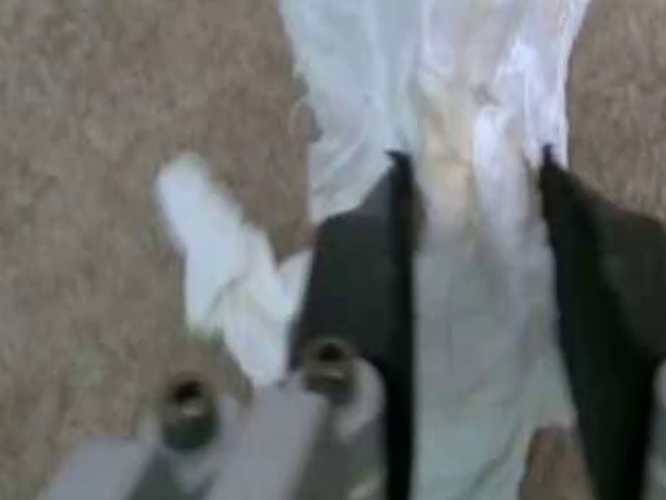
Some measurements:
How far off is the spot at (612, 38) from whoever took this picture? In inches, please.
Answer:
5.6 in
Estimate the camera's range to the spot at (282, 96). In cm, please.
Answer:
15.6 cm
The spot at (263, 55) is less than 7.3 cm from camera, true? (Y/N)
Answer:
N
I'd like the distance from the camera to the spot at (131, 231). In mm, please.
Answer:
157 mm
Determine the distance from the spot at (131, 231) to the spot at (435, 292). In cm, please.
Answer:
7.0 cm
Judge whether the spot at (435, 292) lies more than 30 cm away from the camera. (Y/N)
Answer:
N
